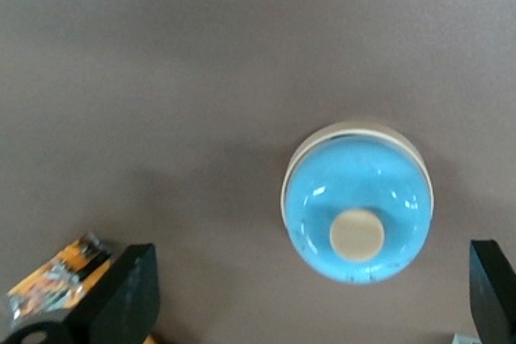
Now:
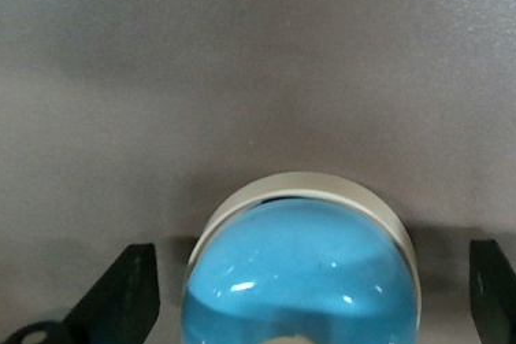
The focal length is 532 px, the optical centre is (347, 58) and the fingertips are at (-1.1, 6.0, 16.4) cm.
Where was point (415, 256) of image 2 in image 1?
[429, 175]
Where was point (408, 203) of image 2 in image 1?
[425, 141]
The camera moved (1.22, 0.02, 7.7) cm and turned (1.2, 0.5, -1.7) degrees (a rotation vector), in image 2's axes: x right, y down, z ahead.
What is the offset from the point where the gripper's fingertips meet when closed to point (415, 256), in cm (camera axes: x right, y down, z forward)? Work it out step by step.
Match in image 1: (429, 175)
Lens distortion: small
Corrected for the turn = (429, 175) rotated by (-1.2, -0.5, 1.7) degrees = (421, 189)
Shift in y = 189 - 256 = -67 px
Pixels from centre = 189 - 58 = 131 px
Depth = (focal length * move down - pixels from centre * move ahead) / shift = (532 * 0.02 - 131 * 7.7) / (-67) = (10.64 - 1008.7) / (-67) = -998.06 / (-67) = 14.9 cm
Right of the camera = (x - centre x) * depth / focal length = (415 - 347) * 14.9 / 532 = 1.9 cm
Down from the camera = (y - centre y) * depth / focal length = (256 - 58) * 14.9 / 532 = 5.5 cm
From the fingertips = (right, down, depth) - fingertips = (1.9, 5.5, 14.9) - (-1.1, 6.0, 16.4) = (3.0, -0.5, -1.5) cm
Between the fingers? maybe
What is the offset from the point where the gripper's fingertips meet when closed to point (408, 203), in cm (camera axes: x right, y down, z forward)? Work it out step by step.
Match in image 1: (425, 141)
Lens distortion: small
Corrected for the turn = (425, 141) rotated by (-1.2, -0.5, 1.7) degrees = (418, 155)
Shift in y = 155 - 203 = -48 px
Pixels from centre = 155 - 58 = 97 px
Depth = (focal length * move down - pixels from centre * move ahead) / shift = (532 * 0.02 - 97 * 7.7) / (-48) = (10.64 - 746.9) / (-48) = -736.26 / (-48) = 15.3 cm
Right of the camera = (x - centre x) * depth / focal length = (408 - 347) * 15.3 / 532 = 1.8 cm
Down from the camera = (y - centre y) * depth / focal length = (203 - 58) * 15.3 / 532 = 4.2 cm
From the fingertips = (right, down, depth) - fingertips = (1.8, 4.2, 15.3) - (-1.1, 6.0, 16.4) = (2.9, -1.8, -1.1) cm
Between the fingers? no
